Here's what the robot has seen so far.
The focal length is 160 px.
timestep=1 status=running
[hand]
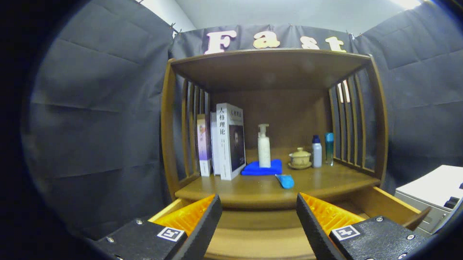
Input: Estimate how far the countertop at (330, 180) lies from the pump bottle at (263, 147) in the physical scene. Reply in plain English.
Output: My estimate is 26.7 centimetres.
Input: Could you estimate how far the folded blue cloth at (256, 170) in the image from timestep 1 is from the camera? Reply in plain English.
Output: Approximately 50.7 centimetres.
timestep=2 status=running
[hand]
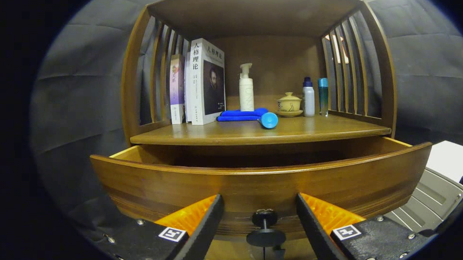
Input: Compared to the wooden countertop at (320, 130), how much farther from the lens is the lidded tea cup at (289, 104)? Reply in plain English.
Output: Looks like 19.0 centimetres.
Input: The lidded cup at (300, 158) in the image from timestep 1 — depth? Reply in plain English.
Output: 49.9 centimetres.
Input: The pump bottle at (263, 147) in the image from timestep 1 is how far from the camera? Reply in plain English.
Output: Approximately 54.8 centimetres.
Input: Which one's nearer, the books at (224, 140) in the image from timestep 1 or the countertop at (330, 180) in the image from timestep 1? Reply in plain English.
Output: Should be the countertop.
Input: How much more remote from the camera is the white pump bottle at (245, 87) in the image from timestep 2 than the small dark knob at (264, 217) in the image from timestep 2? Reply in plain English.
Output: About 32.9 centimetres.
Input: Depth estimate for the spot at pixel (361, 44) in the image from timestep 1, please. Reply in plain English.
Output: Close to 94.7 centimetres.
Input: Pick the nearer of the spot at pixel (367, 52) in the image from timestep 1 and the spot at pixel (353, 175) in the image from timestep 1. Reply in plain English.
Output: The spot at pixel (353, 175) in the image from timestep 1, it seems.
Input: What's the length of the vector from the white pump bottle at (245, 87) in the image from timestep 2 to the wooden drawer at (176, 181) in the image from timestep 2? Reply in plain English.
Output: Roughly 38.4 centimetres in a straight line.
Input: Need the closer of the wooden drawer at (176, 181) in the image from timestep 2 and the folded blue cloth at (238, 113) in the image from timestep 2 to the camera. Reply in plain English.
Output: The wooden drawer is nearer.
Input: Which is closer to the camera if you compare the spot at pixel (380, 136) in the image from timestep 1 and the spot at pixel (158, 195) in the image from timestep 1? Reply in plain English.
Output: The spot at pixel (380, 136) in the image from timestep 1 is closer to the camera.
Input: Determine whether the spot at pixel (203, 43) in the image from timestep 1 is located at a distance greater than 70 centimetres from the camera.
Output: Yes
